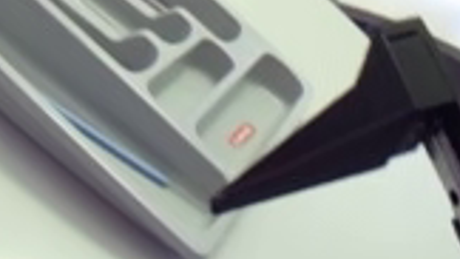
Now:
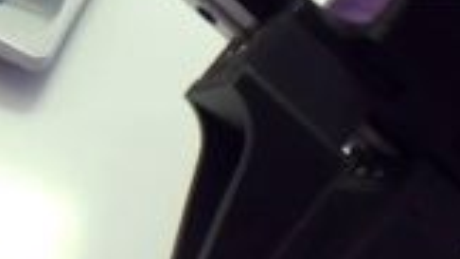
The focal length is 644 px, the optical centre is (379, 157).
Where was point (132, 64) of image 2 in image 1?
out of view
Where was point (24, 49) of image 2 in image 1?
[184, 239]
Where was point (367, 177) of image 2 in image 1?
out of view
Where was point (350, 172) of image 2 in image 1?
out of view
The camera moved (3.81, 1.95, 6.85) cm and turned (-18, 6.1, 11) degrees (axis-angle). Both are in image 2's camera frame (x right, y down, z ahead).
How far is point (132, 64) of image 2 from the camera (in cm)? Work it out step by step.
Match in image 1: out of view, so can't triangulate
Estimated depth ≈ 42.3 cm
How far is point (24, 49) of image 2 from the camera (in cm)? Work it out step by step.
Match in image 1: (184, 239)
Lens distortion: too large to triangulate
Estimated depth ≈ 33.6 cm
